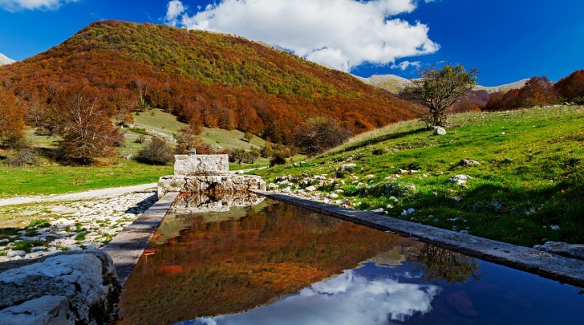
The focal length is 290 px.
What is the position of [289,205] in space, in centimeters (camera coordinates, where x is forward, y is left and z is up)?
(881, 6, -127)

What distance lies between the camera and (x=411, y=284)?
123 inches

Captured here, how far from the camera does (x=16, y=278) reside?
1890mm

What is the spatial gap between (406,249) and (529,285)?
1.44 meters

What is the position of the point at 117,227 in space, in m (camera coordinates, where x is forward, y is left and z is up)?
(6.81, 4.03, -1.50)

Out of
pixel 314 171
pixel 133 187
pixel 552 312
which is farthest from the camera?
pixel 133 187

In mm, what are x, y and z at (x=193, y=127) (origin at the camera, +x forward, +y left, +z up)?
(51031, 17010, 5971)

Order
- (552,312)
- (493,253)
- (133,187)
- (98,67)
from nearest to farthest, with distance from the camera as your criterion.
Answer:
(552,312), (493,253), (133,187), (98,67)

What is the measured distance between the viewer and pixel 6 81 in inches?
2297

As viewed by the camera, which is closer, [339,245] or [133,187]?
[339,245]

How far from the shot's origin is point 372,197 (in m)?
8.90

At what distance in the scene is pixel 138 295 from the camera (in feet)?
9.37

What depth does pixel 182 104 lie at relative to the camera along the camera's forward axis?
6469cm

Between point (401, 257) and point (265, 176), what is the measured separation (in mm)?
15986

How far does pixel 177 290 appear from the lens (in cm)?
298

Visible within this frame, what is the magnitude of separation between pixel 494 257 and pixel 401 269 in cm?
113

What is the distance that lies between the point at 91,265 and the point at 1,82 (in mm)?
79542

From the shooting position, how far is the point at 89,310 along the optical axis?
7.04 feet

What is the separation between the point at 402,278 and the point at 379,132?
2657 cm

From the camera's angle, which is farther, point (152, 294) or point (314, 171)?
point (314, 171)

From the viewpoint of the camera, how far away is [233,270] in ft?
11.5

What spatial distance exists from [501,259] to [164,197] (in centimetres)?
962
